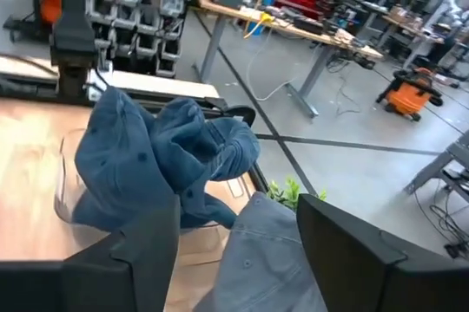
Aligning with the grey cloth located at [265, 282]. Lateral correction? Vertical correction in metres?
Move the gripper 0.039 m right and 0.136 m down.
Along the tool's pointing axis, how far past the tip is the small green plant located at [287, 196] in metres?
Approximately 0.235 m.
By how much, and which way, is the small green plant located at [287, 196] off to the side of the gripper in metres?
Roughly 0.092 m right for the small green plant located at [287, 196].
After going 0.2 m forward, am I still short of the grey cloth located at [265, 282]?
No
